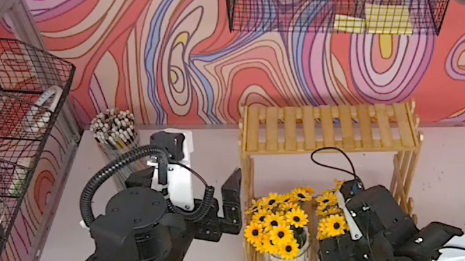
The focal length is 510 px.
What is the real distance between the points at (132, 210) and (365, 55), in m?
0.780
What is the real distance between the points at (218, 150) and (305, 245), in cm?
23.9
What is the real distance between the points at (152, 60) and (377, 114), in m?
0.549
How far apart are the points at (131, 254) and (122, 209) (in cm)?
4.4
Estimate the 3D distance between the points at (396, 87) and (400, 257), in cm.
63.4
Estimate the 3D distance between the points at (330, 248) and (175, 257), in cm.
31.9
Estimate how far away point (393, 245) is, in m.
0.683
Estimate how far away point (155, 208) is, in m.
0.488
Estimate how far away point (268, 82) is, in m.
1.179
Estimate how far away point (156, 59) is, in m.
1.126
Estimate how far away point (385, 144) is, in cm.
82.2
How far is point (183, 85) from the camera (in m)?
1.179
